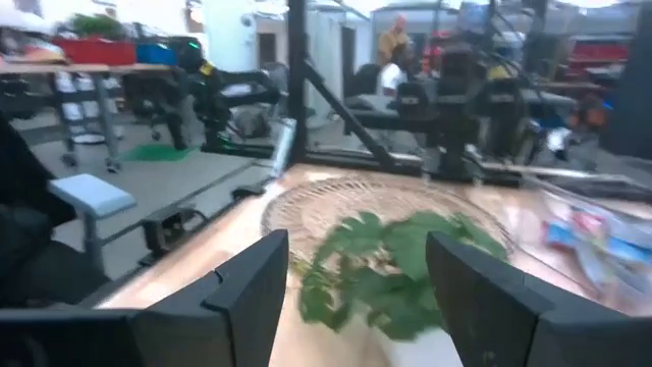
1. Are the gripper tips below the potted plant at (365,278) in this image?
No
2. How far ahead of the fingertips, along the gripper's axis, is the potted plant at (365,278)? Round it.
0.11 m
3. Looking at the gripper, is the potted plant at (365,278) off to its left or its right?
Right
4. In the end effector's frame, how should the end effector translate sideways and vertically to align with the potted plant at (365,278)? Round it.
Right by 0.02 m, down by 0.10 m
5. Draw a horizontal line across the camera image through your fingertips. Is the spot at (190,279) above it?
No
